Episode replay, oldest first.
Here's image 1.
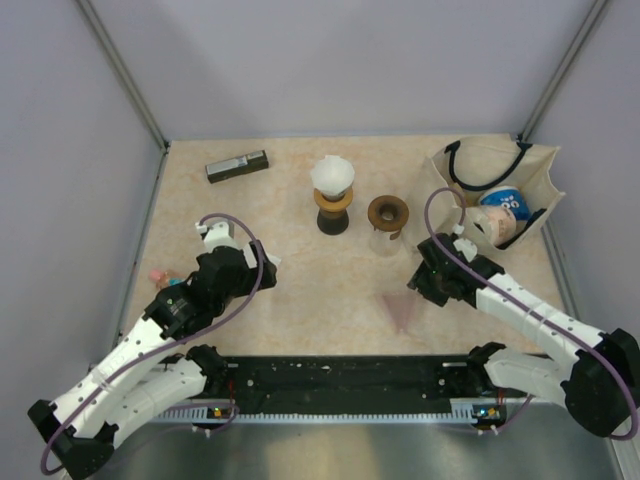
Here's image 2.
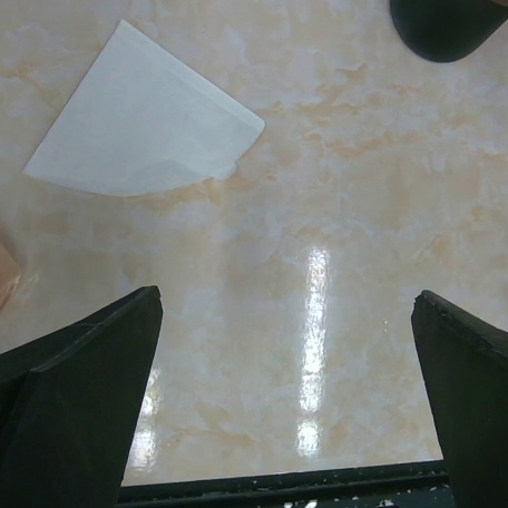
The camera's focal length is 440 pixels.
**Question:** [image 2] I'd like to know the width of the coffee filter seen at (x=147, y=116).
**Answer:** Probably around 9.8 centimeters.

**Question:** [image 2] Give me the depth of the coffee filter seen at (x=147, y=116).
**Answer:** 28.8 centimeters.

